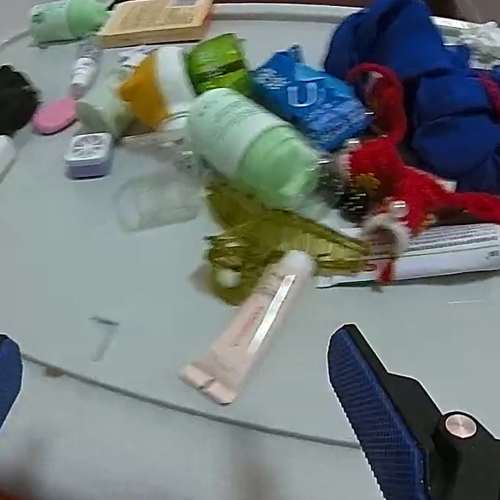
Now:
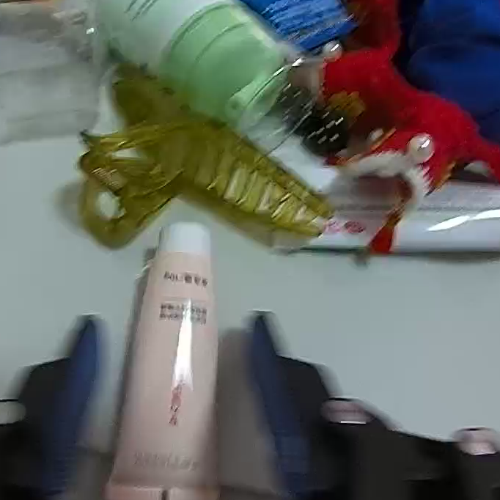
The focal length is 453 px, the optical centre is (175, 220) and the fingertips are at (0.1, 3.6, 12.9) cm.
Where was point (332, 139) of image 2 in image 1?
[358, 208]
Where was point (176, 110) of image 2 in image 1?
[258, 208]
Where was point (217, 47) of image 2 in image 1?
[271, 156]
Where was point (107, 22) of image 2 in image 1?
[199, 144]
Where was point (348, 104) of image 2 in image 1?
[368, 181]
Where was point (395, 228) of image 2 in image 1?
[394, 265]
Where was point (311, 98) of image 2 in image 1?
[342, 180]
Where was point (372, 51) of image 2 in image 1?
[383, 138]
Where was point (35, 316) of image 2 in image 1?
[172, 338]
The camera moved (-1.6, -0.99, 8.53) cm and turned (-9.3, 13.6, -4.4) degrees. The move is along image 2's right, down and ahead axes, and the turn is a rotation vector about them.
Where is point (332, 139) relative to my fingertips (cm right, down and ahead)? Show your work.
In image 1: (358, 208)
Lens distortion: large, but it has little effect on this depth
Corrected for the turn = (358, 208) rotated by (9.3, -13.6, 4.4) degrees = (247, 146)
Parallax in x = 247 − 332 = -85 px
Pixels from centre = 247 − 175 = 72 px
Depth = (focal length × move right − pixels from centre × move ahead) ÷ parallax = (453 × (-1.6) − 72 × 8.53) ÷ (-85) = (-724.8 − 614.16) ÷ (-85) = -1338.96 ÷ (-85) = 15.8 cm
Right of the camera ≈ 5.8 cm
Down from the camera ≈ -3.0 cm
From the fingertips = (right, down, depth) − fingertips = (5.8, -3.0, 15.8) − (0.1, 3.6, 12.9) = (5.7, -6.6, 2.9) cm
Between the fingers? no
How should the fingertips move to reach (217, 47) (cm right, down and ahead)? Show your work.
In image 1: (271, 156)
Lens distortion: small
Corrected for the turn = (271, 156) rotated by (9.3, -13.6, 4.4) degrees = (171, 84)
Parallax in x = 171 − 217 = -46 px
Pixels from centre = 171 − 175 = -4 px
Depth = (focal length × move right − pixels from centre × move ahead) ÷ parallax = (453 × (-1.6) − (-4) × 8.53) ÷ (-46) = (-724.8 − (-34.12)) ÷ (-46) = -690.68 ÷ (-46) = 15.0 cm
Right of the camera ≈ 1.5 cm
Down from the camera ≈ -6.1 cm
From the fingertips = (right, down, depth) − fingertips = (1.5, -6.1, 15.0) − (0.1, 3.6, 12.9) = (1.4, -9.7, 2.1) cm
Between the fingers? no
